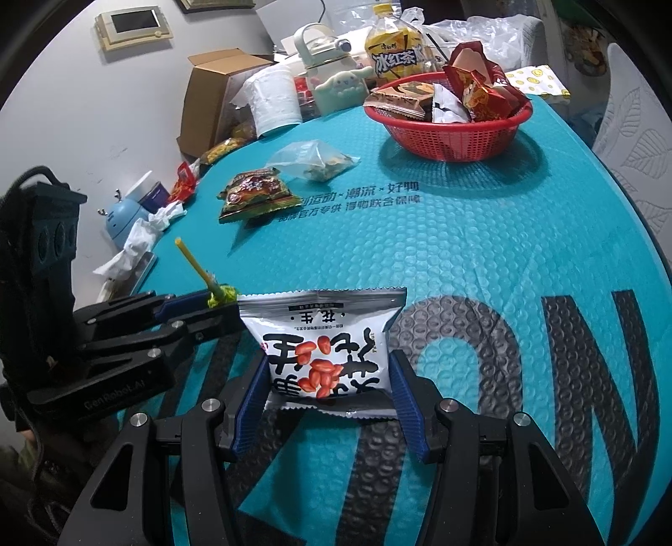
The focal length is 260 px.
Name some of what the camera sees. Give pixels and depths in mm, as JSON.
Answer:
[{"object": "red basket", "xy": [458, 139], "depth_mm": 169}, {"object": "white peanut packet", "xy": [324, 336], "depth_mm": 113}]

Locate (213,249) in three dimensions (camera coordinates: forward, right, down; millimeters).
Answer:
(269, -133, -43)

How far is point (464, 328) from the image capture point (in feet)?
0.417

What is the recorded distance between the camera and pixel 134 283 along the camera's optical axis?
301mm

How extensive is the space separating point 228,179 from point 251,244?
0.213 m

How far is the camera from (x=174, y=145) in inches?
18.82

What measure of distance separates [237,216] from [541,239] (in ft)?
0.860

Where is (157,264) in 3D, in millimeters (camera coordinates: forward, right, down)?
(315, -251, -32)

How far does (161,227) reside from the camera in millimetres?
354

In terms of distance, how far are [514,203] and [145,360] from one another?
0.254 m

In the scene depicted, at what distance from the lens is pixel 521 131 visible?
0.202 meters

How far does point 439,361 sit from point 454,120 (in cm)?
19.9

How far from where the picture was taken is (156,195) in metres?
0.395

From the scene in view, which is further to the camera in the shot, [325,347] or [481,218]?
[481,218]

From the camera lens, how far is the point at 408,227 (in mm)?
183

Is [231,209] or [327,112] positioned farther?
[327,112]

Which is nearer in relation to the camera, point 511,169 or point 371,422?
point 371,422

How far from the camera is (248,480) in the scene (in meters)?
0.114
